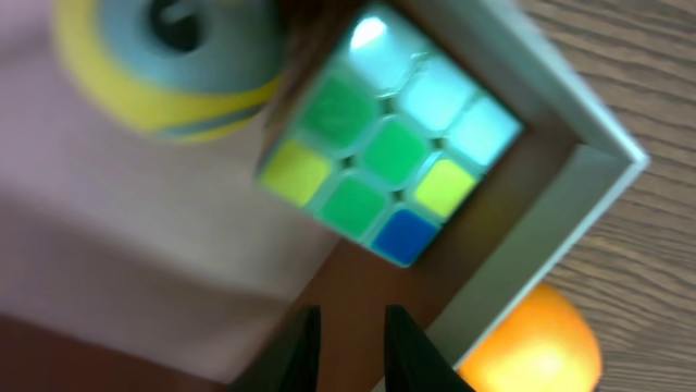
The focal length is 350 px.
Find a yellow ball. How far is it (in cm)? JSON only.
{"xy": [175, 60], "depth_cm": 8.0}
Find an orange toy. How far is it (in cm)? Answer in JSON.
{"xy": [537, 355], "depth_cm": 14.6}
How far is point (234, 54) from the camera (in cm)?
8.4
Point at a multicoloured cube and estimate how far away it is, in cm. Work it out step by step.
Pixel: (399, 134)
Edges: (326, 225), (451, 60)
Span in the image = sqrt((451 - 326)^2 + (225 - 60)^2) = 207 px
True span: about 5.5 cm
Depth = focal length * true span / span in the image = 350 * 5.5 / 207 = 9.3 cm
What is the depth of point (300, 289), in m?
0.176
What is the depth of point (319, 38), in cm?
13.0
